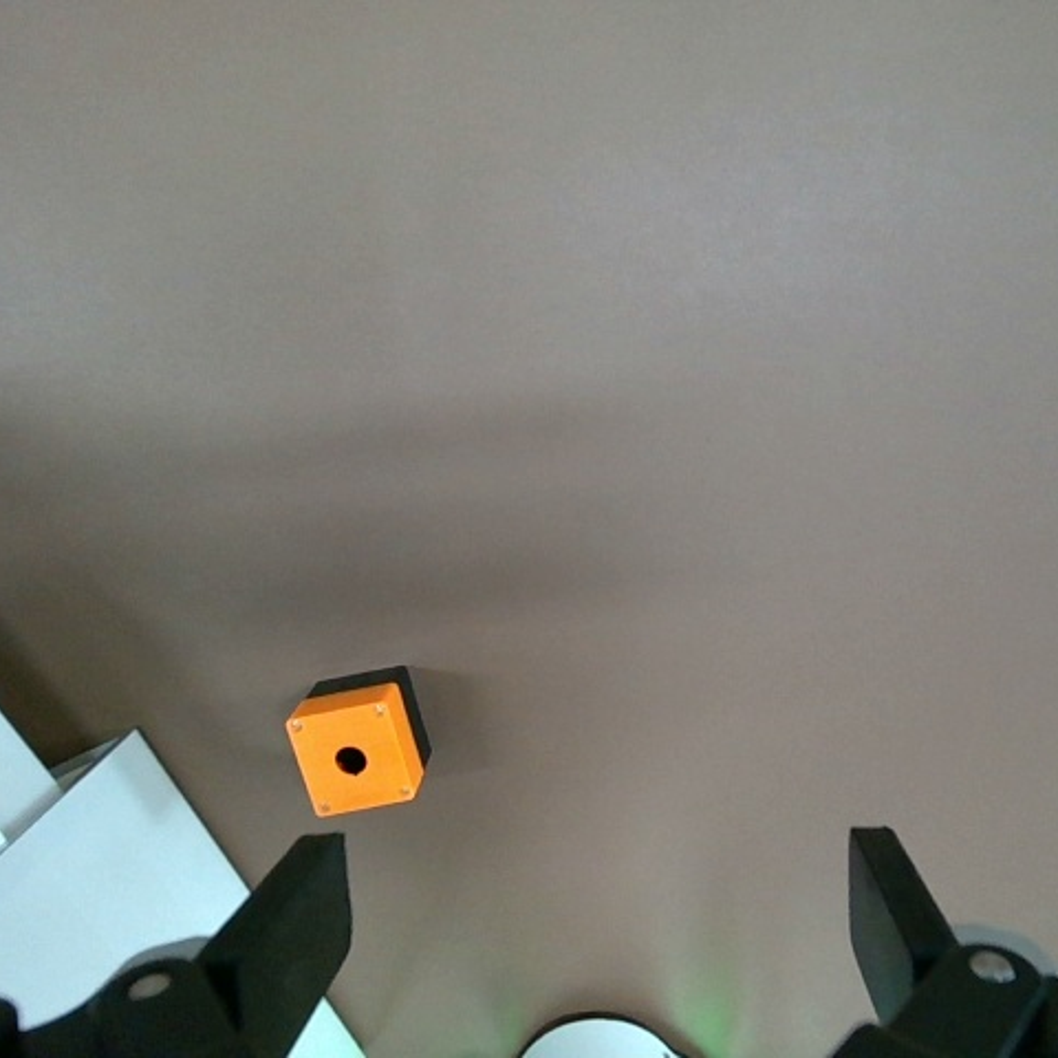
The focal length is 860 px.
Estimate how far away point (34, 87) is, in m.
0.531
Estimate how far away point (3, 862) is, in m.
0.488
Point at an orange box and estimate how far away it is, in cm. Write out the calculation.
Pixel: (358, 737)
Endpoints: (343, 678), (375, 804)
Size in the image = √((375 - 343)² + (804 - 678)²) = 130 px
True size ≈ 9.5 cm
Distance from the camera = focal length × true size / size in the image = 860 × 9.5 / 130 = 62.8 cm
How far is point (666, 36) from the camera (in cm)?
53.8
